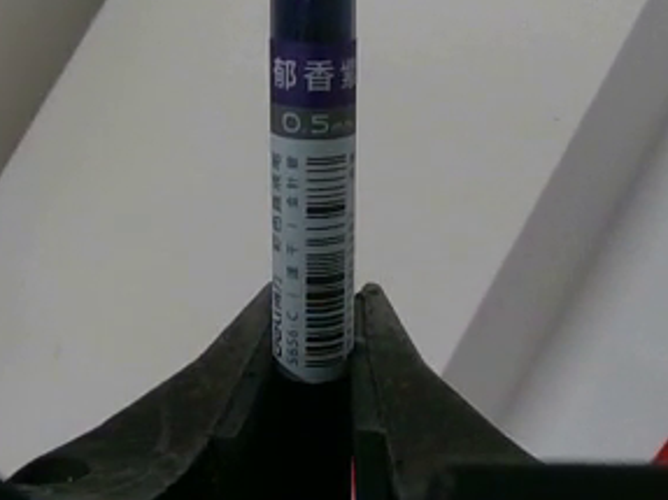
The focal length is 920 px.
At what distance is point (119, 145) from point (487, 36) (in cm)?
22.1

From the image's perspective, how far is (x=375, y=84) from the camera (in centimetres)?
36.0

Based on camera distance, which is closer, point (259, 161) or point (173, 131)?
point (259, 161)

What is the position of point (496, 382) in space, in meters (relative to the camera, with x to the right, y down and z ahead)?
(0.046, 0.037, 0.260)

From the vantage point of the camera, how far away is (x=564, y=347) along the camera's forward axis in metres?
0.260

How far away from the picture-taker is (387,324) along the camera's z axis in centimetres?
12.4

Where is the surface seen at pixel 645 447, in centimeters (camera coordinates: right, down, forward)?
(8.0, 5.0, 23.5)

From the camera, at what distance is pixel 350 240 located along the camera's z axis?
0.352ft

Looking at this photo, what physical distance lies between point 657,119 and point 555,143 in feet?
0.125

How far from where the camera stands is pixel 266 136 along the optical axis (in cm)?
39.5

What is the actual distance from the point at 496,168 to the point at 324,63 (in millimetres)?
214

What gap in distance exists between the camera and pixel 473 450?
0.084 metres

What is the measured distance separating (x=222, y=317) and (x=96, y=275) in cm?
10.0

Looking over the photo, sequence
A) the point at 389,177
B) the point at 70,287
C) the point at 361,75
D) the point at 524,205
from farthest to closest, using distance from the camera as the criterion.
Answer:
the point at 70,287, the point at 361,75, the point at 389,177, the point at 524,205

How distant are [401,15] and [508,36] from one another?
0.193 ft

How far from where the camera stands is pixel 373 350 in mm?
112

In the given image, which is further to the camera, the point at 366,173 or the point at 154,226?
the point at 154,226

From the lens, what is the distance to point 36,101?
0.595 metres

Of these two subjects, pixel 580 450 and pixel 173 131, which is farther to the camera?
pixel 173 131

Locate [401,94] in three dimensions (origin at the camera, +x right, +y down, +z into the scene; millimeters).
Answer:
(26, -60, 349)

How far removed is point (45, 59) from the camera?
59.0 centimetres

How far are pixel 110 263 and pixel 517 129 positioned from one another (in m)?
0.217

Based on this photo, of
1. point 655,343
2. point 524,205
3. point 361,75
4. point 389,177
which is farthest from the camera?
point 361,75
